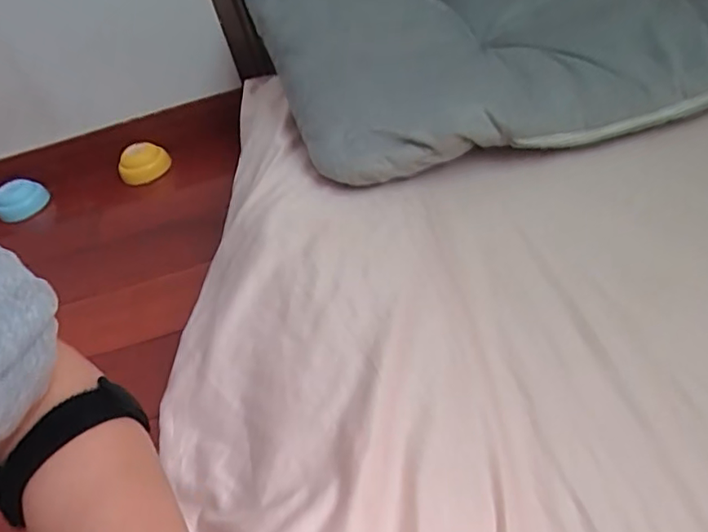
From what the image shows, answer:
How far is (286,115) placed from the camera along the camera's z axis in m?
0.731

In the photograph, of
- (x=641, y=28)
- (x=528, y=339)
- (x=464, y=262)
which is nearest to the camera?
(x=528, y=339)

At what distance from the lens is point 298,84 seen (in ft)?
2.382

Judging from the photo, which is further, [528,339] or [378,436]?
[528,339]

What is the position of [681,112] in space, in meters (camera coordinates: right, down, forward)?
(0.367, -0.172, 0.644)

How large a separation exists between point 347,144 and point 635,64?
0.363 meters

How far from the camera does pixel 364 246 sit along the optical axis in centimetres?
53.9

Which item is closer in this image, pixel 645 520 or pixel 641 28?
pixel 645 520

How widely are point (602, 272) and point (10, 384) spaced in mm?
440

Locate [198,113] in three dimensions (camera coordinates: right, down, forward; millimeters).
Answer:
(-277, -271, 1023)

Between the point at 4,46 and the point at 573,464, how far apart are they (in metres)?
1.056

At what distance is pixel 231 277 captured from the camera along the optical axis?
1.850ft

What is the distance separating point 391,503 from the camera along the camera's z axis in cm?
35.5

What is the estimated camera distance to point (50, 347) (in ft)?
0.861

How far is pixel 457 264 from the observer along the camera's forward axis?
50.5cm

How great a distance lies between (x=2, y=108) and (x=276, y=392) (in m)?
0.894

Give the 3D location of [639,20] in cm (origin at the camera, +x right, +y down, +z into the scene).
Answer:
(34.8, -29.9, 70.1)

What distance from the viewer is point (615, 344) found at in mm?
443

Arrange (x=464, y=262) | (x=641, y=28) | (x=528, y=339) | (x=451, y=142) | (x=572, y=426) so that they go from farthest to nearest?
(x=641, y=28) → (x=451, y=142) → (x=464, y=262) → (x=528, y=339) → (x=572, y=426)

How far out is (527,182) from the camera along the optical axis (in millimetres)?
603

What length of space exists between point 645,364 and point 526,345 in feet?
0.281

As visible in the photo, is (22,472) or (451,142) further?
(451,142)

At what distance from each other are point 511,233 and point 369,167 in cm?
16.0
